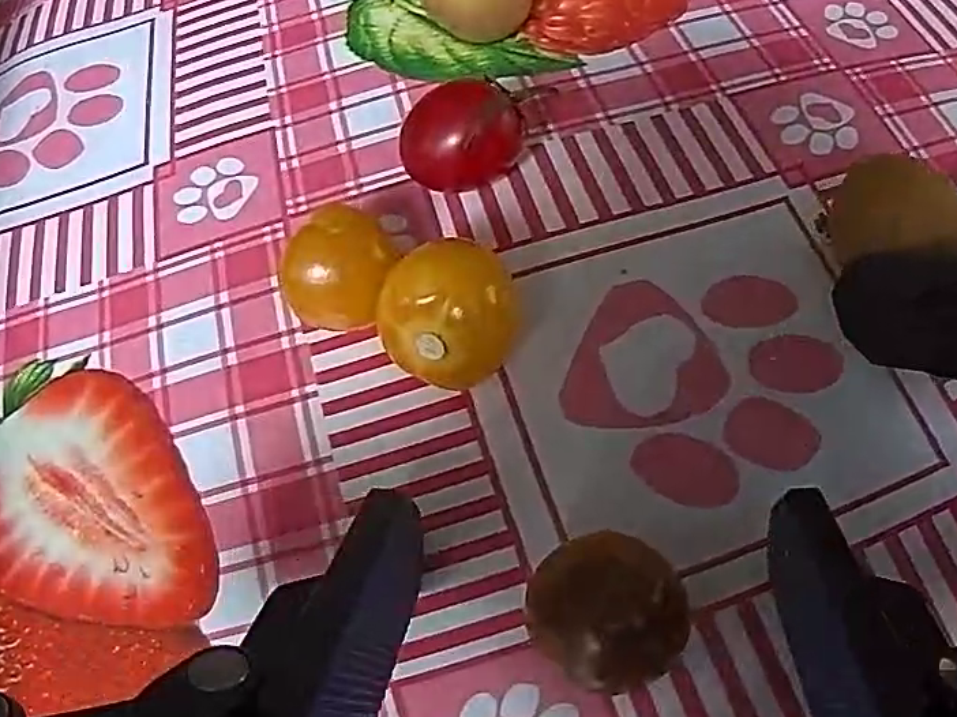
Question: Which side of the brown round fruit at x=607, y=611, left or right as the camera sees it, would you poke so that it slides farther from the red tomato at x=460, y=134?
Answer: left

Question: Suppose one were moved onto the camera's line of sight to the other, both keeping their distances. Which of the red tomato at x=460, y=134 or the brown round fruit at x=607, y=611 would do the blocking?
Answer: the brown round fruit

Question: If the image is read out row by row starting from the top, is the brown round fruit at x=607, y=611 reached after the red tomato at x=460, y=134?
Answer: yes

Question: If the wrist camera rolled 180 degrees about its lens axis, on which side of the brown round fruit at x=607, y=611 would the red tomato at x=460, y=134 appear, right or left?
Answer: right

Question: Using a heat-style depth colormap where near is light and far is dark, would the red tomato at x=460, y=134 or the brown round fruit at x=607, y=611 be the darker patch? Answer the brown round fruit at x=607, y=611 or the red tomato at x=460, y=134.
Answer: the red tomato

